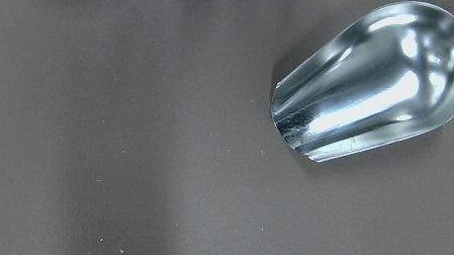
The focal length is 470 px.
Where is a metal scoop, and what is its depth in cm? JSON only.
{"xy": [397, 73], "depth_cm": 35.2}
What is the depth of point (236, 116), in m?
0.385
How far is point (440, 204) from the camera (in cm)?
37.4
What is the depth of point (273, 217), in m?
0.382
